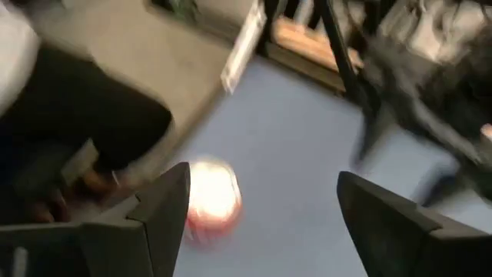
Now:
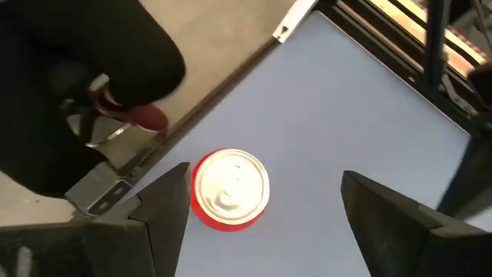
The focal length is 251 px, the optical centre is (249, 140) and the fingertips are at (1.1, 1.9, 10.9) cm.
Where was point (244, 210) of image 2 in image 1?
[224, 212]
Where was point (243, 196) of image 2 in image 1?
[220, 202]
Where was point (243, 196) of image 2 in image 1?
[220, 202]
